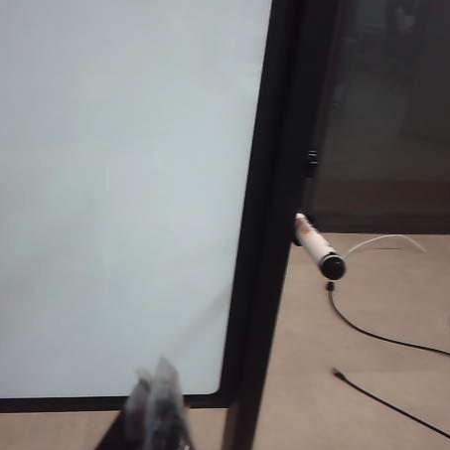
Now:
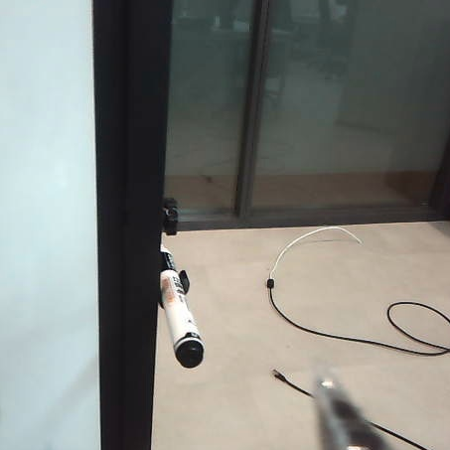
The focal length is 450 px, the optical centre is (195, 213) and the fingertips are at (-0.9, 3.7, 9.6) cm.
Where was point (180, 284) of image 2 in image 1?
[311, 223]
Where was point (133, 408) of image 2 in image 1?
[254, 336]
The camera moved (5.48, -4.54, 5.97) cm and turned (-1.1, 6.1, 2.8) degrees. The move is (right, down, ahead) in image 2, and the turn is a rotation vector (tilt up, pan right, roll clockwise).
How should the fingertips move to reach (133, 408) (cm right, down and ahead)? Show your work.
In image 1: (254, 336)
Lens distortion: small
Corrected for the turn = (254, 336) rotated by (1.1, -6.1, -2.8) degrees = (211, 324)
Shift in y = 324 - 408 = -84 px
Pixels from centre = 324 - 213 = 111 px
Depth = (focal length * move down - pixels from centre * move ahead) / shift = (450 * (-4.54) - 111 * 5.97) / (-84) = (-2043 - 662.67) / (-84) = -2705.67 / (-84) = 32.2 cm
Right of the camera = (x - centre x) * depth / focal length = (133 - 195) * 32.2 / 450 = -4.4 cm
Down from the camera = (y - centre y) * depth / focal length = (408 - 213) * 32.2 / 450 = 14.0 cm
Offset = (right, down, depth) - fingertips = (-4.4, 14.0, 32.2) - (-0.9, 3.7, 9.6) = (-3.5, 10.3, 22.6) cm
Between the fingers? no
